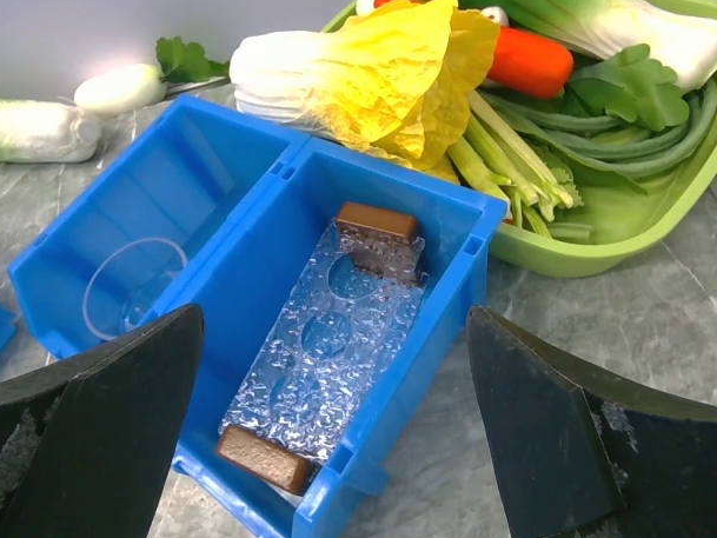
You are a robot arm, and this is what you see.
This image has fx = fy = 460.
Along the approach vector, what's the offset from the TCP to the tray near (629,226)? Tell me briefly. Around 16.8 cm to go.
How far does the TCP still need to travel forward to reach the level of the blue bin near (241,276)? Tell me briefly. Something like 11.4 cm.
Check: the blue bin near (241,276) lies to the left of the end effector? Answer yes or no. Yes
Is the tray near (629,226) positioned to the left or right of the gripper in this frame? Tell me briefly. Going by the photo, right.
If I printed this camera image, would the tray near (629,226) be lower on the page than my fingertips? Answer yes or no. No.
